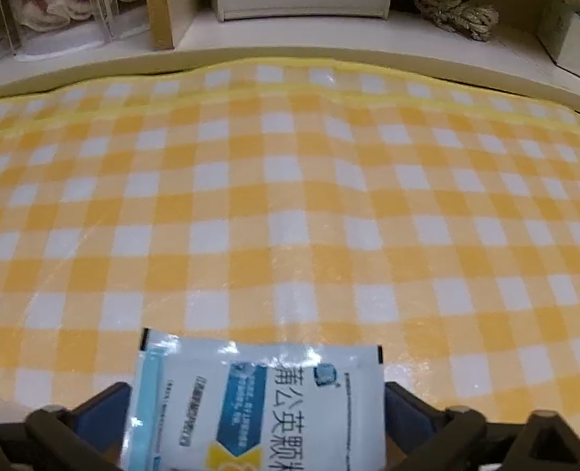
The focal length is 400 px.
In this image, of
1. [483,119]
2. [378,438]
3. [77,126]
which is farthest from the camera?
[483,119]

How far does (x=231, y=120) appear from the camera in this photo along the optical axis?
24.3 cm

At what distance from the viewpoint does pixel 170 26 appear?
26.8 cm

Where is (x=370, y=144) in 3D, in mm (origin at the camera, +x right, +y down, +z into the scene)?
(50, -57, 241)

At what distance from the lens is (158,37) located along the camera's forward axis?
273mm

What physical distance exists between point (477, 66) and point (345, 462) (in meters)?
0.332

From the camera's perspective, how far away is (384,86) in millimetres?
286

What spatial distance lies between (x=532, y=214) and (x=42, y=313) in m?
0.280

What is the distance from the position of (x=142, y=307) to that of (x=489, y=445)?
145mm

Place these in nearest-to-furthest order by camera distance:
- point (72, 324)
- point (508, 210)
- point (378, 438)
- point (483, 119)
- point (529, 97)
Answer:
1. point (378, 438)
2. point (72, 324)
3. point (508, 210)
4. point (483, 119)
5. point (529, 97)

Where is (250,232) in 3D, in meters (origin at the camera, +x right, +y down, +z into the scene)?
(-0.019, -0.002, 0.192)

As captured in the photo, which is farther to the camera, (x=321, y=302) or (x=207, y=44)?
(x=207, y=44)

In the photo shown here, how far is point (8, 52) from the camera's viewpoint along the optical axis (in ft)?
1.095

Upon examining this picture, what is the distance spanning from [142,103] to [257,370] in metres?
0.211

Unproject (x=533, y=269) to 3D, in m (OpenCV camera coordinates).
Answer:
(0.137, 0.015, 0.191)

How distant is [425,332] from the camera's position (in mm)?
166

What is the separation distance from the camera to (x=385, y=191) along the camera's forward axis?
0.711 feet

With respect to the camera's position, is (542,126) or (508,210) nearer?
(508,210)

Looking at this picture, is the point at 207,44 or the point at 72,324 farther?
the point at 207,44

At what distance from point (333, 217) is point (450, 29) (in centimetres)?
31.1

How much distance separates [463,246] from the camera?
0.198 metres

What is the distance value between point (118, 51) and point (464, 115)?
28.1cm

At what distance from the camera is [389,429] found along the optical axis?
0.124 meters
